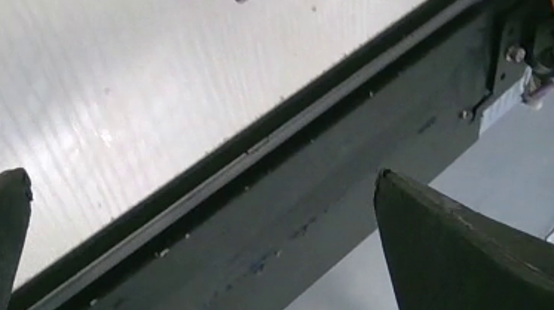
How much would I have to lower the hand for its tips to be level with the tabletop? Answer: The tips are 8.0 centimetres up.
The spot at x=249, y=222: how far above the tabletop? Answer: It's 0.0 centimetres up.
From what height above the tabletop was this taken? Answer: It's 17.3 centimetres up.
